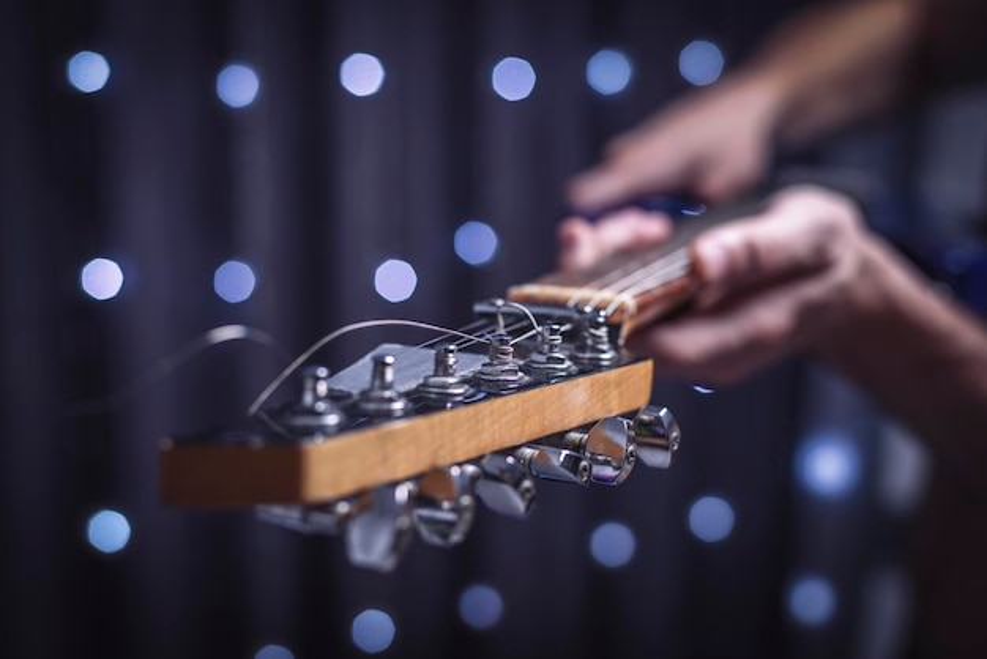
> What's the distance to the electric guitar from the camera position?
(A) 59 centimetres
(B) 93 centimetres
(C) 37 centimetres
(D) 146 centimetres
(C) 37 centimetres
> What's the depth of the metal tuning key at x=380, y=527 in this frame?
(A) 19 centimetres
(B) 60 centimetres
(C) 34 centimetres
(C) 34 centimetres
> Estimate the extra distance from the camera to the spot at x=680, y=275 compared with the spot at x=259, y=456.
(A) 94 centimetres
(B) 46 centimetres
(C) 11 centimetres
(D) 23 centimetres
(D) 23 centimetres
> What depth would a depth sensor at the camera report for the spot at x=376, y=486?
(A) 35 centimetres
(B) 112 centimetres
(C) 20 centimetres
(D) 63 centimetres
(A) 35 centimetres
> How far is the spot at x=581, y=462 from where the picture was taken?
(A) 40 centimetres
(B) 8 centimetres
(C) 18 centimetres
(A) 40 centimetres
